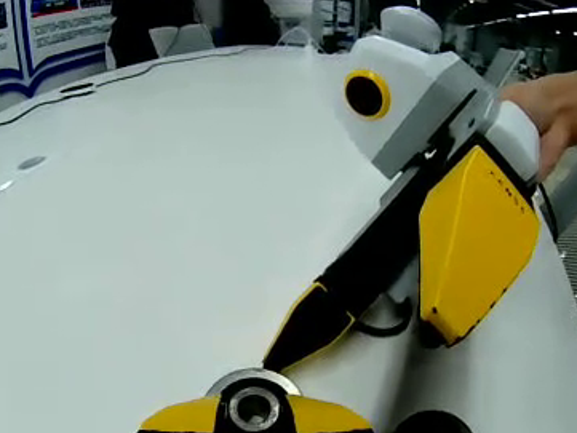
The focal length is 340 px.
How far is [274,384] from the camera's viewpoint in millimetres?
124

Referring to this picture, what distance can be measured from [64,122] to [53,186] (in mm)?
285

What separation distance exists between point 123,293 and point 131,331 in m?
0.031

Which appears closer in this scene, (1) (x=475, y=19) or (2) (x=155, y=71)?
(2) (x=155, y=71)

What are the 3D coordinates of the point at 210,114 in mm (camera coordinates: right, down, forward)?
(-114, -156, 485)

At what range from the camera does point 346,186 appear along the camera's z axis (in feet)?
1.014

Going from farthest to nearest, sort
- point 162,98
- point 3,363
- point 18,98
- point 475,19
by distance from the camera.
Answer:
point 475,19
point 18,98
point 162,98
point 3,363

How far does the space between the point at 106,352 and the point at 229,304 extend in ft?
0.241

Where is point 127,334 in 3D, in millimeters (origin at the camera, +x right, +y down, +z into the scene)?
(-85, 63, 158)

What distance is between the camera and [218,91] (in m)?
0.624

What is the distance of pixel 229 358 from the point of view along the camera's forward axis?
0.153m

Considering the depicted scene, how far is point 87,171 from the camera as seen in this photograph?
31.8cm

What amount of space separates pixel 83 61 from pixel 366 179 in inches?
96.32

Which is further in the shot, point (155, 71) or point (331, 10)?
point (331, 10)

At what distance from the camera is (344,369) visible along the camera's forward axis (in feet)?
0.500

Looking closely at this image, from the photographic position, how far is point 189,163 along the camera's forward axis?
0.333 meters

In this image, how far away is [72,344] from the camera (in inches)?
5.76

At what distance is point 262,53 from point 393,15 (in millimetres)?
1211

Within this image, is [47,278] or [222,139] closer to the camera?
[47,278]

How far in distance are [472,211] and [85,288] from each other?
0.208 m

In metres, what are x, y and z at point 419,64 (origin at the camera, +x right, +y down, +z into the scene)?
(0.065, -0.073, 0.144)

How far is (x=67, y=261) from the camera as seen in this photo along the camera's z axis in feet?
0.658

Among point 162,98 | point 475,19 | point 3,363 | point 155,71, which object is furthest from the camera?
point 475,19
